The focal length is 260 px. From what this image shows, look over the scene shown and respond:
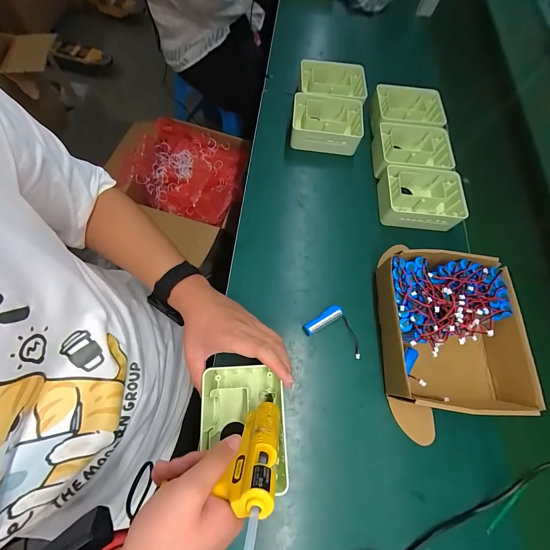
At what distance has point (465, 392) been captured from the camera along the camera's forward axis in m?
0.40

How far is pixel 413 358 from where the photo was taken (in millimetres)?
394

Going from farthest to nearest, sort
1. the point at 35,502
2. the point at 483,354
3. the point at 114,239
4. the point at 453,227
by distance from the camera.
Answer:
the point at 453,227, the point at 483,354, the point at 114,239, the point at 35,502

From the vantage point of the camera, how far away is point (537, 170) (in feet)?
2.73

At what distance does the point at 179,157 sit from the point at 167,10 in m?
0.41

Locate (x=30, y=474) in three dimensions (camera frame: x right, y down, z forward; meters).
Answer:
(-0.252, 0.205, 0.268)

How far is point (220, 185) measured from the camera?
3.163ft

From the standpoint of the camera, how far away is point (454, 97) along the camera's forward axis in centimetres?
98.3

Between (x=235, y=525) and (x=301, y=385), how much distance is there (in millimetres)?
185

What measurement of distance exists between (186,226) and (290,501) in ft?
2.64

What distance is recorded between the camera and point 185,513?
0.705ft

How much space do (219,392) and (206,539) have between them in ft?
0.55

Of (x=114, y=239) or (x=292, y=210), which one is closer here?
(x=114, y=239)

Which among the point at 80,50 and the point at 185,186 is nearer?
the point at 185,186

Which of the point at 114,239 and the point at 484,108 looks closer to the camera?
the point at 114,239

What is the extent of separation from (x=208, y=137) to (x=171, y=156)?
166 millimetres

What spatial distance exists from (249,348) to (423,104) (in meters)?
0.64

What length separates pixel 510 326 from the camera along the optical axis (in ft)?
1.27

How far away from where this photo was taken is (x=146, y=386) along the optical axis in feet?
1.21

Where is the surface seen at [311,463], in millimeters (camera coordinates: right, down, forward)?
(50, 257, 357)

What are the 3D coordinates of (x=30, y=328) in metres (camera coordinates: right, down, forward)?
(-0.232, 0.051, 0.248)

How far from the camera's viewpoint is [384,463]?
358 millimetres

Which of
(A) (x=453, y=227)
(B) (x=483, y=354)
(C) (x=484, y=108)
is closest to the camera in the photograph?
(B) (x=483, y=354)
